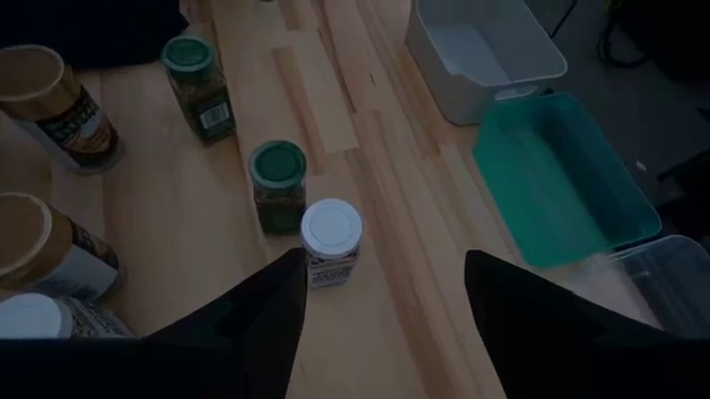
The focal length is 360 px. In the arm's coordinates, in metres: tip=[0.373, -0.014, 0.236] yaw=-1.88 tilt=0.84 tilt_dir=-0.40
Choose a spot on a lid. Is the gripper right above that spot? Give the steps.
Lid: pixel (331, 223)
Where the gripper would land: (340, 344)
Error right in the picture: about -0.016 m
Error up in the picture: about 0.073 m
Picture right, in the arm's axes = (cos(yaw), sin(yaw)) = (cos(-1.88), sin(-1.88)) = (-0.304, -0.953)
Picture up, in the arm's axes = (-sin(yaw), cos(yaw)) = (0.953, -0.304)
Move = error right * picture right + error up * picture up = -0.016 * (-0.304, -0.953) + 0.073 * (0.953, -0.304) = (0.074, -0.007) m
New position = tip + move = (0.373, -0.014) + (0.074, -0.007) = (0.447, -0.021) m
Length of the move = sqrt(0.074^2 + (-0.007)^2) = 0.074 m
Lined up (within 0.02 m)? 0.074 >= 0.02, so no
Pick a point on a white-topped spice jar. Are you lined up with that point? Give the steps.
White-topped spice jar: pixel (38, 316)
Where the gripper would land: (340, 344)
Error right in the picture: about -0.186 m
Error up in the picture: about 0.001 m
Picture right, in the arm's axes = (cos(yaw), sin(yaw)) = (cos(-1.88), sin(-1.88)) = (-0.304, -0.953)
Picture up, in the arm's axes = (-sin(yaw), cos(yaw)) = (0.953, -0.304)
Move = error right * picture right + error up * picture up = -0.186 * (-0.304, -0.953) + 0.001 * (0.953, -0.304) = (0.057, 0.177) m
New position = tip + move = (0.373, -0.014) + (0.057, 0.177) = (0.430, 0.163) m
Length of the move = sqrt(0.057^2 + 0.177^2) = 0.186 m
Lined up (within 0.02 m)? 0.186 >= 0.02, so no
